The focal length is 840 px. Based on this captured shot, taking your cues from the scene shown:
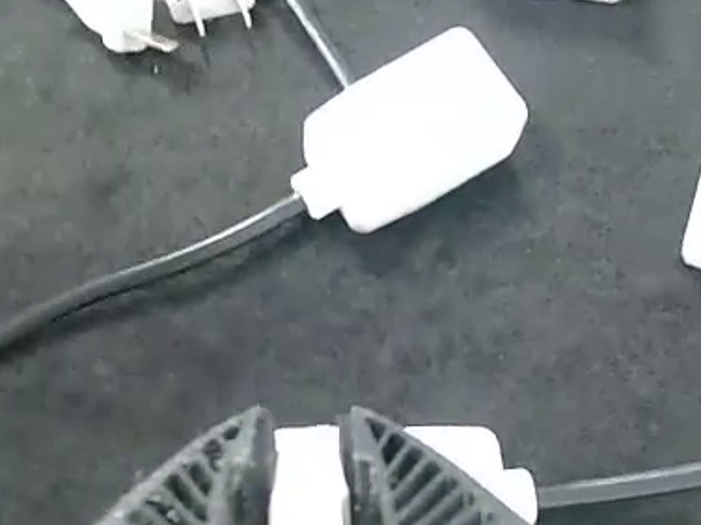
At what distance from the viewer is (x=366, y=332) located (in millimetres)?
200

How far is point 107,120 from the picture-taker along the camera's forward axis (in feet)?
0.745

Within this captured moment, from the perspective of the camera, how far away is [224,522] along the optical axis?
10.3 cm

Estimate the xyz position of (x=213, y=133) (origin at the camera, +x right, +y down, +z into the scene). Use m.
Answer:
(-0.036, -0.034, 0.226)

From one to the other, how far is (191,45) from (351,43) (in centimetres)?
4.4

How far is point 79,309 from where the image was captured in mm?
202

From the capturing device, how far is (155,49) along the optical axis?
23.8cm

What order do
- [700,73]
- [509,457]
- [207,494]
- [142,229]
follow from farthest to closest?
[700,73] → [142,229] → [509,457] → [207,494]

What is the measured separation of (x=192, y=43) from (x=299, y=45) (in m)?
0.029

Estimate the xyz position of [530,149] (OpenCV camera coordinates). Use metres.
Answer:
(0.048, -0.030, 0.226)

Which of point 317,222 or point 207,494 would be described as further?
point 317,222

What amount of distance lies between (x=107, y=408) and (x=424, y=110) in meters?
0.100

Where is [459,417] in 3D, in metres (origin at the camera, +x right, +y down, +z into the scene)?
(0.025, 0.036, 0.191)

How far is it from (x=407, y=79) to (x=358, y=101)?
0.043 feet

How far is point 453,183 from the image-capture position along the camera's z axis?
0.681ft

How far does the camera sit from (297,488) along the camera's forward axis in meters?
0.118

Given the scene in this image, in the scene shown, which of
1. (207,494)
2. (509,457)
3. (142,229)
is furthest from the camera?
(142,229)

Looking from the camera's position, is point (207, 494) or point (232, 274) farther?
point (232, 274)

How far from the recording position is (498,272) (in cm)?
20.9

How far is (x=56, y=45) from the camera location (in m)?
0.238

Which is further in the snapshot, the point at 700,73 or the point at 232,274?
the point at 700,73
